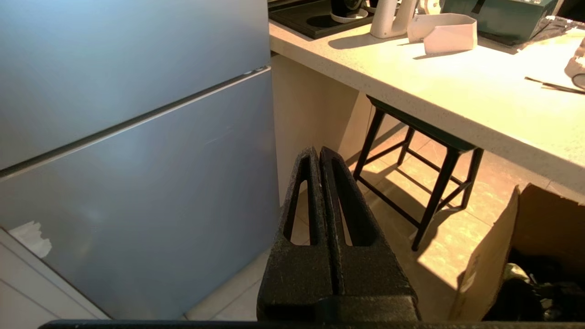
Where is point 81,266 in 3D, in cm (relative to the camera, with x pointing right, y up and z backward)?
(-48.5, -22.8, -65.5)

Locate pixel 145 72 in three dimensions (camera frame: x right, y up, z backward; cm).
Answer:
(-28.7, 18.0, -55.7)

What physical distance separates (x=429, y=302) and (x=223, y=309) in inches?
32.44

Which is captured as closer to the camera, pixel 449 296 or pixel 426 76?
pixel 426 76

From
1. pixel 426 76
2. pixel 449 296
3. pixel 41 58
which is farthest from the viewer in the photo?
pixel 449 296

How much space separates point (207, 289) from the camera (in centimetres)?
109.3

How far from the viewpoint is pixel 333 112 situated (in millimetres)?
1283

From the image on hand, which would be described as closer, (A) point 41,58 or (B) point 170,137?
(A) point 41,58

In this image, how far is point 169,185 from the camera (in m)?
0.725

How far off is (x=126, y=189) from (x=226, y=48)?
390 mm

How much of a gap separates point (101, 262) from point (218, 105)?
1.537 ft

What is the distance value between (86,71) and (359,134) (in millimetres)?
1316

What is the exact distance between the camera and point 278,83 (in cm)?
94.0

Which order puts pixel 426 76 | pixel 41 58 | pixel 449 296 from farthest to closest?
pixel 449 296 → pixel 426 76 → pixel 41 58

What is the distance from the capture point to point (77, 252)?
63.3 cm

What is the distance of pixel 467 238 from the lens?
53.81 inches

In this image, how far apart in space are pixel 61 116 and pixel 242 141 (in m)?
0.433

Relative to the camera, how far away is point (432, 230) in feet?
4.579

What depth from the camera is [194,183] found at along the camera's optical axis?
0.785m

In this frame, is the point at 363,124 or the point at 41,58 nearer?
the point at 41,58

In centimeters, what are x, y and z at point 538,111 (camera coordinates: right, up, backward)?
(42.5, 9.6, -50.0)

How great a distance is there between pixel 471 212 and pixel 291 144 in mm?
1008

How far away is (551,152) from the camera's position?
42.2 cm
